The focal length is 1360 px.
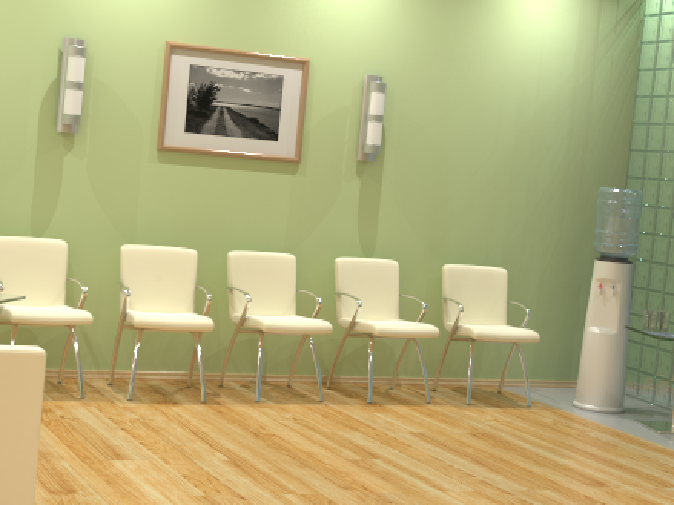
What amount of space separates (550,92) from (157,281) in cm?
328

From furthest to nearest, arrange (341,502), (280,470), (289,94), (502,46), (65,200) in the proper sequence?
1. (502,46)
2. (289,94)
3. (65,200)
4. (280,470)
5. (341,502)

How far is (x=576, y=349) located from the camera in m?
10.2

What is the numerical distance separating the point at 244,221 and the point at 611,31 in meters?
3.18

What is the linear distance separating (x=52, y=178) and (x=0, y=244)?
1.83 feet

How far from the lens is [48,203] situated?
843 cm

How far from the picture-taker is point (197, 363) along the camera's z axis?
895cm

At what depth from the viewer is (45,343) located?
8.51 meters

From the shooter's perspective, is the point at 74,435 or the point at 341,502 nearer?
the point at 341,502

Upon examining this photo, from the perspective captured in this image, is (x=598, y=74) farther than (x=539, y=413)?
Yes

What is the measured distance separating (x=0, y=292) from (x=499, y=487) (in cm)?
311

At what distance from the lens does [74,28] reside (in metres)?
8.40

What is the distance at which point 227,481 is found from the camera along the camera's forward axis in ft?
20.5

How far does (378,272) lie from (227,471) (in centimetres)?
306

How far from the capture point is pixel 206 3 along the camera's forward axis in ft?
28.7

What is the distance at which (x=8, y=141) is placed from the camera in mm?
8295

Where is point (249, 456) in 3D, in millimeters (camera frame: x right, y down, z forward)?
(-438, 1020, 6808)

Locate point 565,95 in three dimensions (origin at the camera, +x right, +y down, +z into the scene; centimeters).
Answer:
(167, -114, 993)

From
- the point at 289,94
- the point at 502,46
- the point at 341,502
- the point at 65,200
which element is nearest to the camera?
the point at 341,502

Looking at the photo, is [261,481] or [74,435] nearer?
[261,481]

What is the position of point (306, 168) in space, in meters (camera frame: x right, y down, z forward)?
(-0.21, -0.57, 9.14)

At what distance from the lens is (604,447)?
7.94 m

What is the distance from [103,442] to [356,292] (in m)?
2.75
